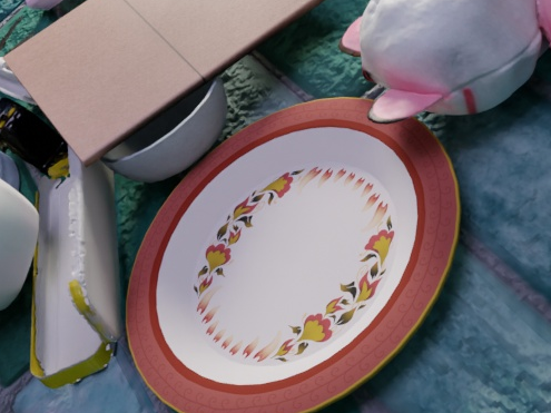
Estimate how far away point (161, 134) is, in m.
0.725
